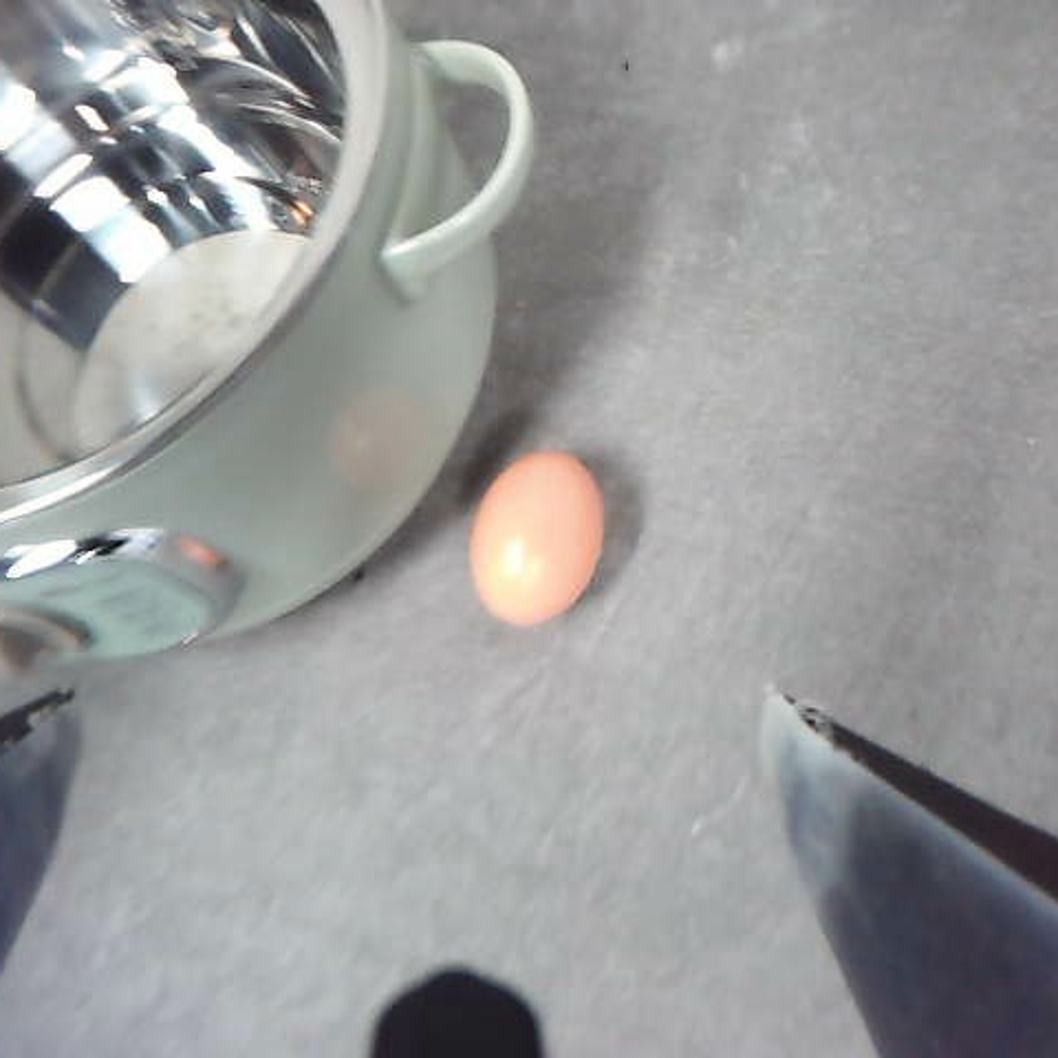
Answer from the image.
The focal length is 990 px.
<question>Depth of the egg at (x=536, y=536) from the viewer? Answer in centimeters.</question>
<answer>about 31.5 cm</answer>
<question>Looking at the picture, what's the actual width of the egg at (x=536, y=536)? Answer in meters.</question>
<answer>about 0.043 m</answer>
